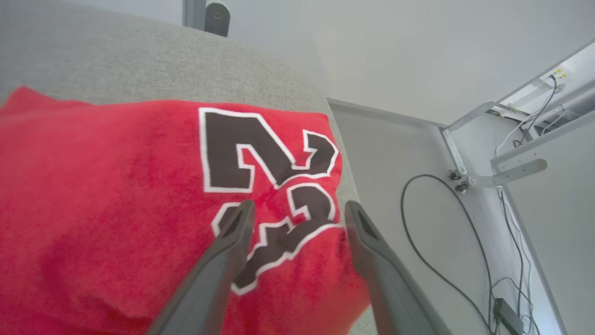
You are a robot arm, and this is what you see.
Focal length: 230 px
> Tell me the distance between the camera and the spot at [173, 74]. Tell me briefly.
Somewhere near 19.8 cm.
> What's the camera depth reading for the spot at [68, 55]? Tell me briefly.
I'd estimate 17.0 cm.
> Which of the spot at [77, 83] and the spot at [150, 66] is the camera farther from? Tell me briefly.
The spot at [150, 66] is the farther one.
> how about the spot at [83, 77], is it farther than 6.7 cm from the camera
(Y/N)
Y
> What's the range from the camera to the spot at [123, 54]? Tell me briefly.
About 19.0 cm from the camera.
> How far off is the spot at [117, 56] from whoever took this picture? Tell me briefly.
18.7 cm.
